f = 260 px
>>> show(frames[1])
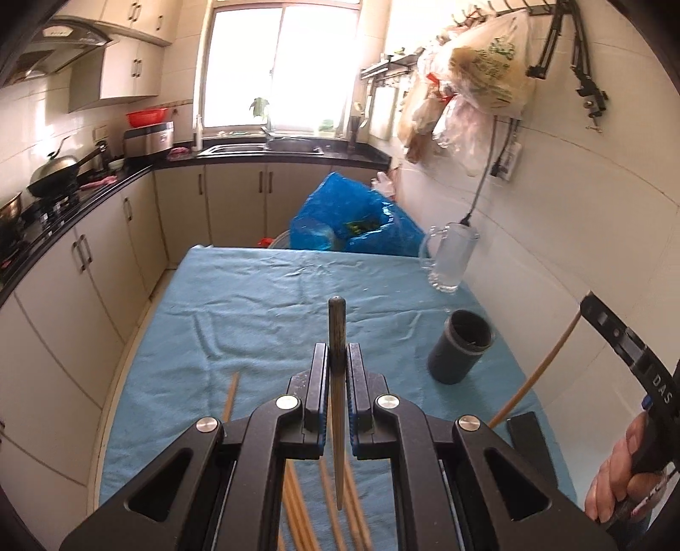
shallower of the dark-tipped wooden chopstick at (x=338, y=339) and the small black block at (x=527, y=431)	dark-tipped wooden chopstick
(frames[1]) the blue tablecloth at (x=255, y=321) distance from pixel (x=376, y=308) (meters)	0.23
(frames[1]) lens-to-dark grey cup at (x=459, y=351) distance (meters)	0.34
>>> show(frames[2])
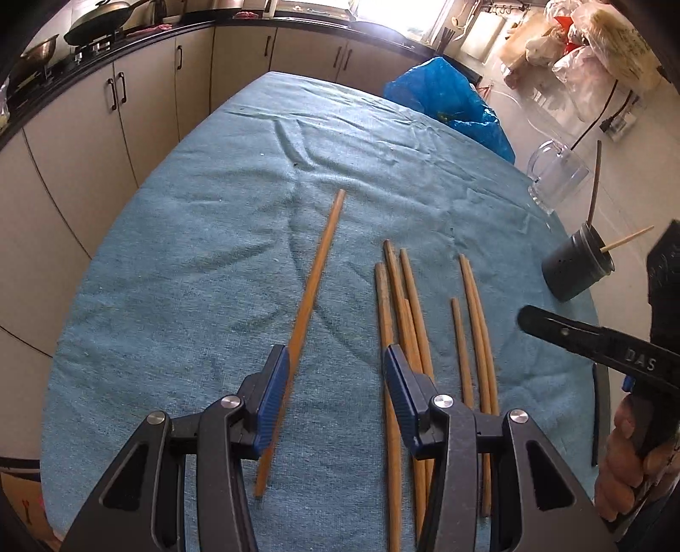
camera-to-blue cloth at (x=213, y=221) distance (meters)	0.18
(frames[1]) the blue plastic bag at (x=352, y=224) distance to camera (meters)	0.93
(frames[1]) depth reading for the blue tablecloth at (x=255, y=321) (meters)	0.44
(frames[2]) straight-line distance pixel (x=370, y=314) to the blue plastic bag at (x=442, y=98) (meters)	0.78
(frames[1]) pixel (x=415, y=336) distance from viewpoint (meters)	0.46
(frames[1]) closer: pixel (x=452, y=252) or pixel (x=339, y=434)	pixel (x=339, y=434)
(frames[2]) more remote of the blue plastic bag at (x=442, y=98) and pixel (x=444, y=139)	blue plastic bag at (x=442, y=98)
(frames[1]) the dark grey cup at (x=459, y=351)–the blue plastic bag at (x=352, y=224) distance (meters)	0.68
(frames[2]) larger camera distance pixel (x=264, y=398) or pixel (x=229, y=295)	pixel (x=229, y=295)
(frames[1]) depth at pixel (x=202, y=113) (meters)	1.52
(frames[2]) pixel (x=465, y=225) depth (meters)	0.27
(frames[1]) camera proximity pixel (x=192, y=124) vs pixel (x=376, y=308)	pixel (x=376, y=308)
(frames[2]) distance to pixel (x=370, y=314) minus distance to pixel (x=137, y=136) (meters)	-0.51
